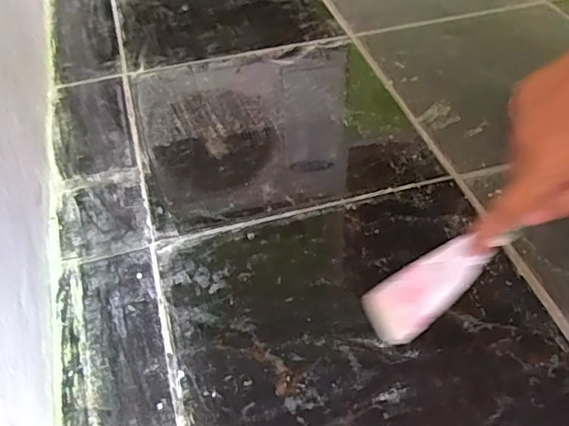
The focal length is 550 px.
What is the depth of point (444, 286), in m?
0.415
